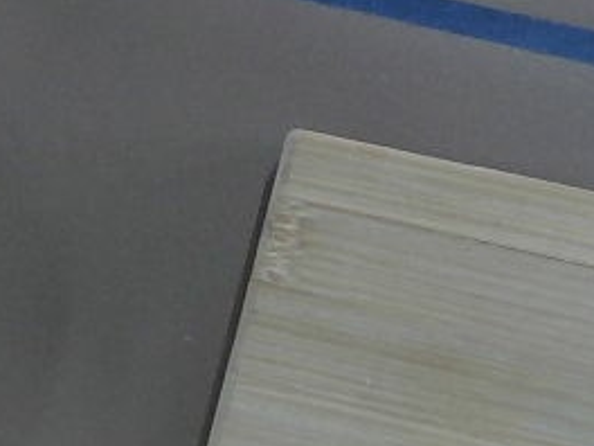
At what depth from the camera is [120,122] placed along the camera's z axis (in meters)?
0.295

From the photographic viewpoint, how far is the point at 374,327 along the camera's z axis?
267 millimetres

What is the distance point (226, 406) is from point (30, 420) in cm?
5.6

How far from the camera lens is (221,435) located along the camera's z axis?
0.870 feet

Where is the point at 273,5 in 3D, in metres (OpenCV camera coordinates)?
(-0.007, -0.062, 0.299)

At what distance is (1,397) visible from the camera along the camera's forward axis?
0.284 meters

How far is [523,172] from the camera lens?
0.287 metres

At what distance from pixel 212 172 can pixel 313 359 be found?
61 millimetres

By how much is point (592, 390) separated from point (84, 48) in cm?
16.8

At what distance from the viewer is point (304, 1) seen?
298mm

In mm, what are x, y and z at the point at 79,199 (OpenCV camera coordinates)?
(-60, -7, 292)

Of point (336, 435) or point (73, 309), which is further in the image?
point (73, 309)

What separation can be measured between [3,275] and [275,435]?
89mm

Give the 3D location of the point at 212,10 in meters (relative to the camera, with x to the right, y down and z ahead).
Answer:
(-0.024, -0.061, 0.299)

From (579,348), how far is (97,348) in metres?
0.128

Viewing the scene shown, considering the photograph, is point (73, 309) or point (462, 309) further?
point (73, 309)

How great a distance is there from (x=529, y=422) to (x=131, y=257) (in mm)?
115

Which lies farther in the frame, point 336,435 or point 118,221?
point 118,221

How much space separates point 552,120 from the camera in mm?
289

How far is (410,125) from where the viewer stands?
0.954 feet

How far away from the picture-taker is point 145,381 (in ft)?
0.927
